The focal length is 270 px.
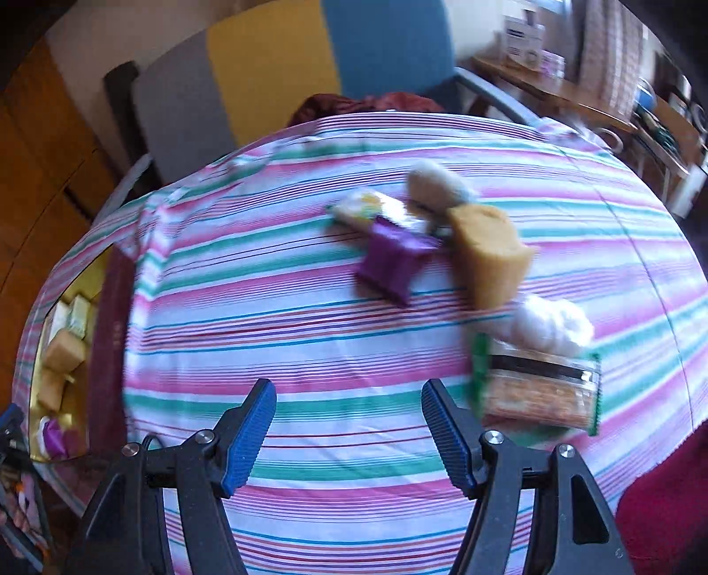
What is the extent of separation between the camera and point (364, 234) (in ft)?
0.828

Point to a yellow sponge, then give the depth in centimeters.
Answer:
[489,260], 16.4 centimeters

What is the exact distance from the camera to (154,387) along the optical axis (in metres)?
0.200

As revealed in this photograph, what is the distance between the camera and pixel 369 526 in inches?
5.18

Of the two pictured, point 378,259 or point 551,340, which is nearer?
point 551,340

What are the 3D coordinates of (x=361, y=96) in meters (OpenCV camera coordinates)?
(0.040, -0.648, 0.643)

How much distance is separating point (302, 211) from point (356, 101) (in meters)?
0.411

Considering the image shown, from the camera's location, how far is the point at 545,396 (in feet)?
0.435

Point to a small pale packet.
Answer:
(376, 209)

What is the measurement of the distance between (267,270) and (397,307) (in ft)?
0.411

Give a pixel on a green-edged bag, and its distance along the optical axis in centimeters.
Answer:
(538, 392), 13.5 centimeters

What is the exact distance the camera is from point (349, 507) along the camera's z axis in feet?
0.461

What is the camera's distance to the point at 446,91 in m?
0.610

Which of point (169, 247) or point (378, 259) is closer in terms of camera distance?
point (378, 259)

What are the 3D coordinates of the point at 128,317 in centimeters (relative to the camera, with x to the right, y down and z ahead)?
(-26.0, 1.1, 24.5)

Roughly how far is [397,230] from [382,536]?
216 mm

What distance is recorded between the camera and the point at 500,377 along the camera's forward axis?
0.489 ft

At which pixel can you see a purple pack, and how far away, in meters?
(392, 258), 0.195 meters

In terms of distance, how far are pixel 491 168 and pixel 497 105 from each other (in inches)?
15.60

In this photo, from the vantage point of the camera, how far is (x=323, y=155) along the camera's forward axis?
1.049 feet

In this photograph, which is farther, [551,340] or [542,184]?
[542,184]
